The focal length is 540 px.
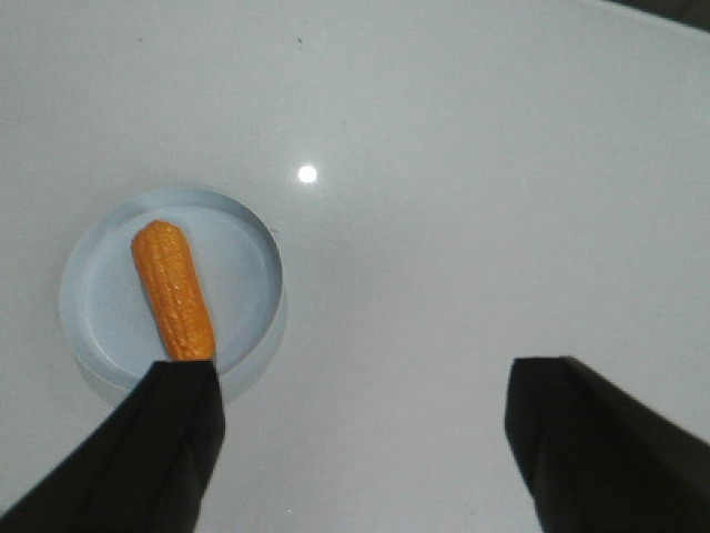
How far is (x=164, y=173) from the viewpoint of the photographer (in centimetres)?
51.9

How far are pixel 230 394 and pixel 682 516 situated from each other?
41.8 cm

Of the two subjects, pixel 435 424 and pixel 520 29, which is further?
pixel 520 29

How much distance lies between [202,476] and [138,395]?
0.018 metres

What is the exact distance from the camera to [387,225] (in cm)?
51.2

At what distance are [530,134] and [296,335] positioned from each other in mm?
309

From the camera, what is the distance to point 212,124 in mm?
540

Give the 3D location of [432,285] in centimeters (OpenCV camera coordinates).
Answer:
(7.3, 2.9, 49.4)

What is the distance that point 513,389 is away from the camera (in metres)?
0.108

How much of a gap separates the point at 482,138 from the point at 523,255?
0.128 metres

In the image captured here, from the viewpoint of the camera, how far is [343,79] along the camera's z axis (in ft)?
1.857

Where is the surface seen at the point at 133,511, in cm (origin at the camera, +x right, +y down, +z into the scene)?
(-2.9, 3.4, 7.3)

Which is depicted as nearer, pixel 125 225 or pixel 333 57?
pixel 125 225

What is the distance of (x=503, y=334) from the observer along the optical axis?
482 mm

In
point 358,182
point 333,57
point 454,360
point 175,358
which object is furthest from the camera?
point 333,57

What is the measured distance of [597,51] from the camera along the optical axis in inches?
23.44

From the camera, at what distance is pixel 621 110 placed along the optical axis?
0.570 metres

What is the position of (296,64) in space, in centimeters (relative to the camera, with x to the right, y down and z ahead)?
(-5.7, -19.6, 56.9)

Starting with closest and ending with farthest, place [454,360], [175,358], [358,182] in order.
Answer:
[175,358], [454,360], [358,182]

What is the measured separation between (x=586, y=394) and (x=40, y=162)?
54.7cm

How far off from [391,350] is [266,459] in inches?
5.27

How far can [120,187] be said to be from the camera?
1.679 ft
